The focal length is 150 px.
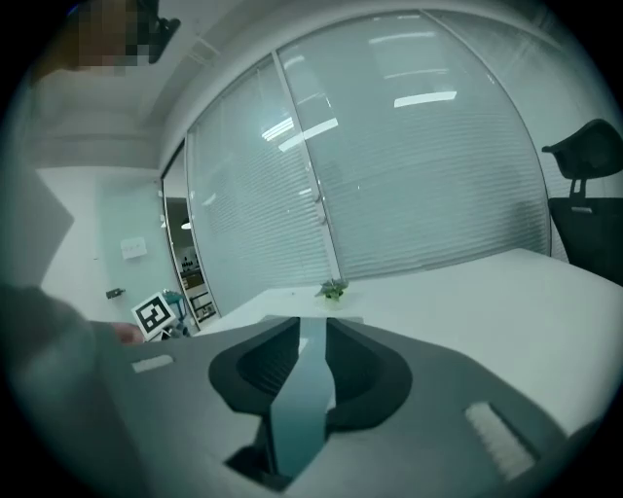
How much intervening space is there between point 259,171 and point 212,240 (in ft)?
1.950

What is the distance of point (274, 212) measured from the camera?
2.249 ft

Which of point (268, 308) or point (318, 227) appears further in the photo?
point (318, 227)

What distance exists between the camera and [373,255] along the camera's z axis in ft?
1.793

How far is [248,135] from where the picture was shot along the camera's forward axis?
68.0cm

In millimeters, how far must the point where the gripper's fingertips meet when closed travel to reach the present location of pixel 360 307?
329

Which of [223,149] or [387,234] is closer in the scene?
[387,234]

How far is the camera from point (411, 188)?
17.57 inches

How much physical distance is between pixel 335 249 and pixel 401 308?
33.8cm

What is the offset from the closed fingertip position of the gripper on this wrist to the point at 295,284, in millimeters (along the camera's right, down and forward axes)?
(-81, 130, 596)

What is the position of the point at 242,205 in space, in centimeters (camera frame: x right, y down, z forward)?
(-39.3, -23.0, 75.8)

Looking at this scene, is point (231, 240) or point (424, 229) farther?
point (231, 240)

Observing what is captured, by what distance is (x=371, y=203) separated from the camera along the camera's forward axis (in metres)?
0.514

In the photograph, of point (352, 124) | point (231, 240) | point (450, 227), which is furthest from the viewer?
point (231, 240)

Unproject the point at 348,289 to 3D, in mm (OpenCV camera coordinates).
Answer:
(127, 153, 511)

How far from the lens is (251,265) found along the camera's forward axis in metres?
0.798

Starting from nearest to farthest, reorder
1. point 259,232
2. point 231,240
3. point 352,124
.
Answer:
point 352,124, point 259,232, point 231,240

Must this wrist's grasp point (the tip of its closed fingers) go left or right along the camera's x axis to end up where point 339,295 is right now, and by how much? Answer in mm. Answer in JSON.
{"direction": "right", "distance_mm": 75}

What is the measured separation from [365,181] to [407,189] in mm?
154

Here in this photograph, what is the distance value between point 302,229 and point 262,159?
428mm

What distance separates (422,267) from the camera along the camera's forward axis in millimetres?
474

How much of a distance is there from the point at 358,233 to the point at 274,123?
27.16 inches

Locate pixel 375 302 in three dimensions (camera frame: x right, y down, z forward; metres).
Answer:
(0.175, 0.159, 0.385)

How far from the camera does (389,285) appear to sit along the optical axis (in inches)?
17.87

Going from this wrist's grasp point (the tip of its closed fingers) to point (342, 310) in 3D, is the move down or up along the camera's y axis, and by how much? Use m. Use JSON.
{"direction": "down", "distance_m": 0.128}

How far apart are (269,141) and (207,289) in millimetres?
1178

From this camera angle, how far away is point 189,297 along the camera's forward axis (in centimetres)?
166.6
